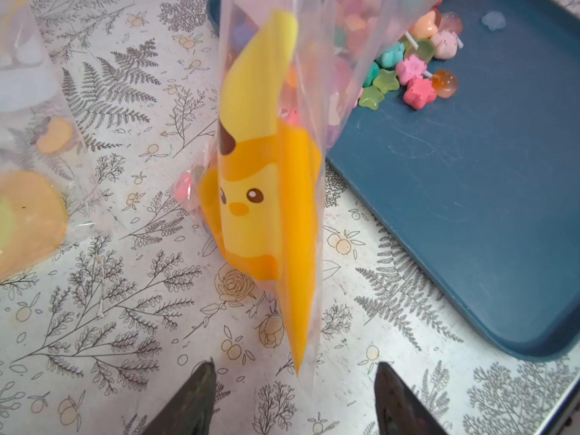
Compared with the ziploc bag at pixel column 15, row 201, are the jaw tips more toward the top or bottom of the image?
Bottom.
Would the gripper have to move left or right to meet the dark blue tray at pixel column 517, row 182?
Right.
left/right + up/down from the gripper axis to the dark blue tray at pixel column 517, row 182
Right by 163 millimetres, up by 28 millimetres.
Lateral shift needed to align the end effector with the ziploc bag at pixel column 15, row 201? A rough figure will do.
Left by 205 millimetres.
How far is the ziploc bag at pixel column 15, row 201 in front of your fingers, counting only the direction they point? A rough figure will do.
112 millimetres.
